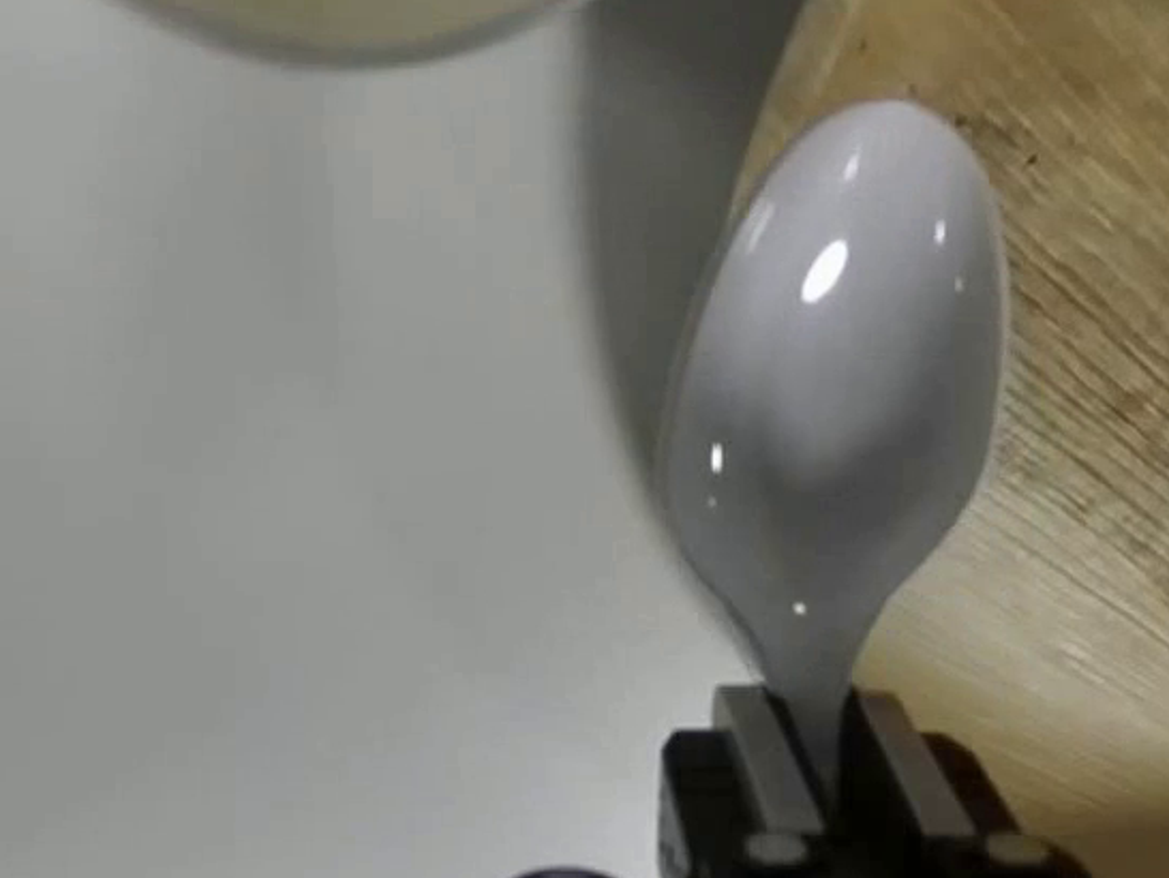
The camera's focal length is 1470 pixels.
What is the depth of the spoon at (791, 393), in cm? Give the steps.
Real size: about 3.8 cm
Edge pixels: (691, 340), (974, 491)
Size in the image = sqrt((974 - 691)^2 + (491 - 340)^2) = 321 px
Distance from the camera = focal length * real size / size in the image = 1470 * 3.8 / 321 = 17.4 cm
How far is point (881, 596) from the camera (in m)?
0.17
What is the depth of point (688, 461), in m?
0.17
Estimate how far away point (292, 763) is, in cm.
25.8
